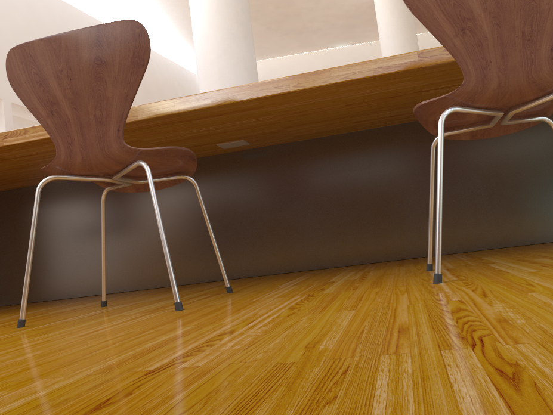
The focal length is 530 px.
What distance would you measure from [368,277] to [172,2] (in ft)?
17.9

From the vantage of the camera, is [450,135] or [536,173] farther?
[536,173]

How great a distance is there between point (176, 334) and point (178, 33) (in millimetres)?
6684

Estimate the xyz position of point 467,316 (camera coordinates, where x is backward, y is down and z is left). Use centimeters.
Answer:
(-63, 13, -23)

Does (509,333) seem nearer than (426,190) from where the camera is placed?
Yes

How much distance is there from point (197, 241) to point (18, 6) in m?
3.15

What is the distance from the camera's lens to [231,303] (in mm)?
1205

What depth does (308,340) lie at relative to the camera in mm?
609

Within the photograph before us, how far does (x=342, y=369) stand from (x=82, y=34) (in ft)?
3.65

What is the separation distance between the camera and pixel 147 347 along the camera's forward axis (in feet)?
2.33

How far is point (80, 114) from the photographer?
1289 millimetres

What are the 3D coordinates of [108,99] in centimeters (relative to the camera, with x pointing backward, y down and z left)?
(-127, -26, 40)

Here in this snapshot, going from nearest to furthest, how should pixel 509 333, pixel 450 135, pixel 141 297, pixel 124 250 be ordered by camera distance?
pixel 509 333, pixel 450 135, pixel 141 297, pixel 124 250

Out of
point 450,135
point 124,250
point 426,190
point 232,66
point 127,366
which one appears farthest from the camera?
point 232,66

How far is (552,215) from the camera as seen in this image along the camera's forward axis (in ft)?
6.67

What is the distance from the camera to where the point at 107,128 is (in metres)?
1.28

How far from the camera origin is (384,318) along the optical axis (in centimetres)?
70

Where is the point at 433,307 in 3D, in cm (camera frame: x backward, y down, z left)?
(-74, 14, -22)

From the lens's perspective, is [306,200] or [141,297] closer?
[141,297]

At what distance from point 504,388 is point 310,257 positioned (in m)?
1.90

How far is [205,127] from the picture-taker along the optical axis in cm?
185

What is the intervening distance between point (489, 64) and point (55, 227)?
6.94 ft

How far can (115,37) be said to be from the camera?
1256 millimetres
